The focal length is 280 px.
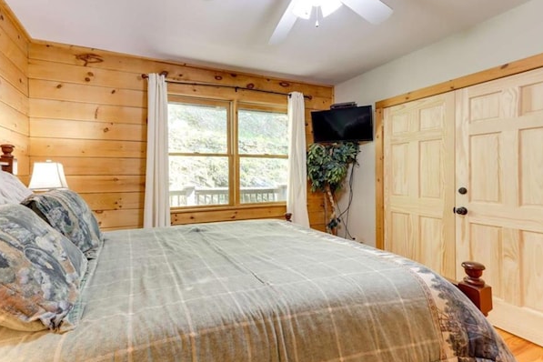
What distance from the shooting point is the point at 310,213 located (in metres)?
3.98

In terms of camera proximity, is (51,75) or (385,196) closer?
(51,75)

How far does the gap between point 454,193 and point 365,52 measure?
163cm

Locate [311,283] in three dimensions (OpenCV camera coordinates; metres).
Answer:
(0.14, 0.37, 1.03)

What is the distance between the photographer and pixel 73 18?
7.28 ft

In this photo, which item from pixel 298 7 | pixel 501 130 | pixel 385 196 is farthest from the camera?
pixel 385 196

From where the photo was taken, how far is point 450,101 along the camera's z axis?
2.61 meters

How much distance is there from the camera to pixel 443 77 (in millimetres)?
2677

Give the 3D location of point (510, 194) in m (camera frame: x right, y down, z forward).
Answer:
(1.82, 0.10, 2.21)

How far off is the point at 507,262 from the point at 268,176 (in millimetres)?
2524

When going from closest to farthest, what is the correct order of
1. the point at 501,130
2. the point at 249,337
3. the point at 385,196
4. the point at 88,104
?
the point at 249,337, the point at 501,130, the point at 88,104, the point at 385,196

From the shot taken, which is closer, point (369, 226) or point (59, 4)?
point (59, 4)

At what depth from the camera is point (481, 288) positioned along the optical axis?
1221mm

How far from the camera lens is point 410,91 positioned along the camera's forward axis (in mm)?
2978

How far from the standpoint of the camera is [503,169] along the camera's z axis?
2.26 m

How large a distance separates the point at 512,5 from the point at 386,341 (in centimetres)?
260

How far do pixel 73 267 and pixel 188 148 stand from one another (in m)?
2.42

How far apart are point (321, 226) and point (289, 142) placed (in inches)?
50.6

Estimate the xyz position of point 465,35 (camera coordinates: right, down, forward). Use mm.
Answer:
(1678, -1267, 2491)

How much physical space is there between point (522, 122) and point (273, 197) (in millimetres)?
2573

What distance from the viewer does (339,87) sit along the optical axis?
3.97 m

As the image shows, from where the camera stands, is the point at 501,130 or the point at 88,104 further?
the point at 88,104

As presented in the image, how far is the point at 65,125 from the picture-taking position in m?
2.70
